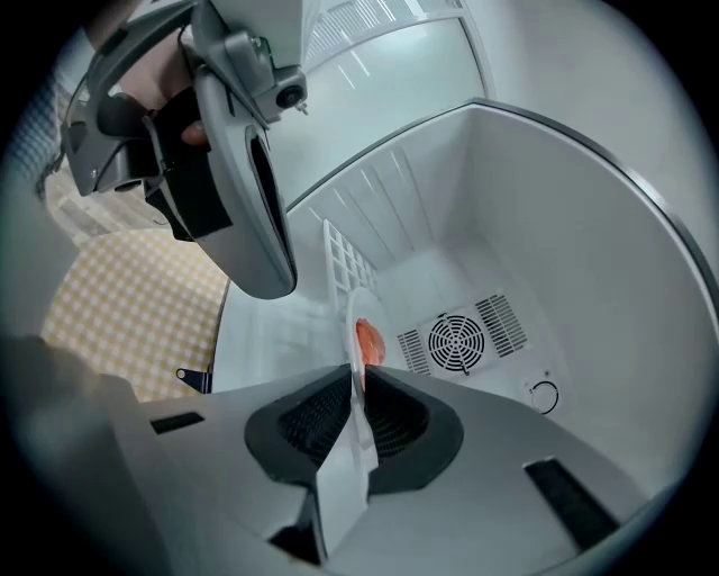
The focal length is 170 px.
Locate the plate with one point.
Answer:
[361, 318]

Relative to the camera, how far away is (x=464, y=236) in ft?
0.90

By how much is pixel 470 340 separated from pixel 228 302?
354 millimetres

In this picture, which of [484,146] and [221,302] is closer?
[484,146]

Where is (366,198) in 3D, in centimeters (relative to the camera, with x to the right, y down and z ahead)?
(0.8, -11.0, 20.4)

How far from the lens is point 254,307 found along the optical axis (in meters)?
0.25

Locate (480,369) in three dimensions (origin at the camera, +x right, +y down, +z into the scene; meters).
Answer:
(0.164, 0.116, 0.190)

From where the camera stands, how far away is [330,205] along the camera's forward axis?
20.3 centimetres

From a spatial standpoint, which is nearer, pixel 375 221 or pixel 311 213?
pixel 311 213

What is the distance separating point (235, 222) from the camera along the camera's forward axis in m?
0.05

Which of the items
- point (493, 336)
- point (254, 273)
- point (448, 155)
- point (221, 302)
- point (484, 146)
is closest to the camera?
point (254, 273)

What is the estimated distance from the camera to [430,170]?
0.592ft

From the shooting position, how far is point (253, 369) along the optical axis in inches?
7.93

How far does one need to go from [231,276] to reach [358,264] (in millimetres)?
198

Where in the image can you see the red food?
[370,341]

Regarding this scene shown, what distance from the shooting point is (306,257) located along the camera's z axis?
267 millimetres

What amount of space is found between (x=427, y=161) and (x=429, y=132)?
3.5 cm

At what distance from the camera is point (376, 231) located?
250 millimetres

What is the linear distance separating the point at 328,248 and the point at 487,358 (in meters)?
0.25
